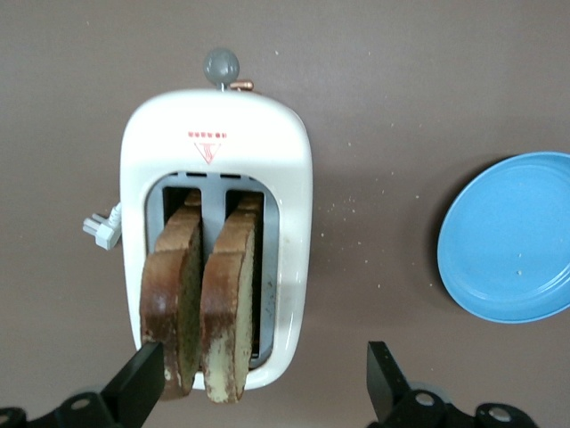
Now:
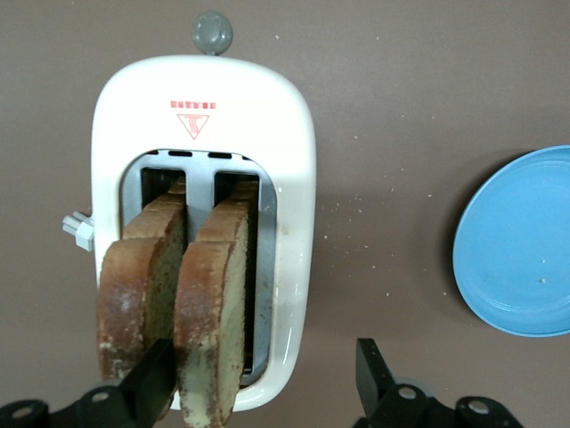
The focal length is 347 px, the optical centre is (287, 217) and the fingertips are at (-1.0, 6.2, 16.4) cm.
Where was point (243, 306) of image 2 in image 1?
[251, 302]
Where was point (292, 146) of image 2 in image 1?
[292, 168]
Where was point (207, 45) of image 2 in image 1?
[218, 79]
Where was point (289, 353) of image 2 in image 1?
[291, 340]
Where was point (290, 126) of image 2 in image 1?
[290, 151]
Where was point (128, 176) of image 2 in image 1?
[152, 194]
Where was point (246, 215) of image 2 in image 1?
[253, 226]
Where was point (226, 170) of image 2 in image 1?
[236, 188]
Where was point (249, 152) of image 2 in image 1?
[255, 173]
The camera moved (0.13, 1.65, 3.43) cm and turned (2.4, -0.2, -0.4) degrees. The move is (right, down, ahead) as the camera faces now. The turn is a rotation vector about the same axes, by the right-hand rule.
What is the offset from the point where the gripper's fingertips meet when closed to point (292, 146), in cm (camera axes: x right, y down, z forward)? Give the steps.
In image 1: (292, 168)
Lens distortion: small
Corrected for the turn = (292, 168) rotated by (-2.4, 0.2, 0.4) degrees = (293, 183)
Parallax in y = 183 - 146 = 37 px
Pixels from centre = 183 - 217 = -34 px
Depth = (focal length * move down - pixels from centre * move ahead) / parallax = (347 * 1.65 - (-34) * 3.43) / 37 = (572.55 - (-116.62)) / 37 = 689.17 / 37 = 18.6 cm
Right of the camera = (x - centre x) * depth / focal length = (292 - 287) * 18.6 / 347 = 0.3 cm
Down from the camera = (y - centre y) * depth / focal length = (146 - 217) * 18.6 / 347 = -3.8 cm
From the fingertips = (right, down, depth) - fingertips = (0.3, -3.8, 18.6) - (-1.0, 6.2, 16.4) = (1.3, -10.0, 2.2) cm
If I closed now, would that point be between the fingertips? no
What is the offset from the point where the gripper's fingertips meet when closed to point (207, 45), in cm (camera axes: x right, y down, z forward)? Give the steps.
In image 1: (218, 79)
Lens distortion: small
Corrected for the turn = (218, 79) rotated by (-2.4, 0.2, 0.4) degrees = (221, 95)
Parallax in y = 95 - 45 = 50 px
Pixels from centre = 95 - 217 = -122 px
Depth = (focal length * move down - pixels from centre * move ahead) / parallax = (347 * 1.65 - (-122) * 3.43) / 50 = (572.55 - (-418.46)) / 50 = 991.01 / 50 = 19.8 cm
Right of the camera = (x - centre x) * depth / focal length = (207 - 287) * 19.8 / 347 = -4.6 cm
Down from the camera = (y - centre y) * depth / focal length = (45 - 217) * 19.8 / 347 = -9.8 cm
From the fingertips = (right, down, depth) - fingertips = (-4.6, -9.8, 19.8) - (-1.0, 6.2, 16.4) = (-3.6, -16.0, 3.4) cm
If I closed now, would that point be between the fingertips? no
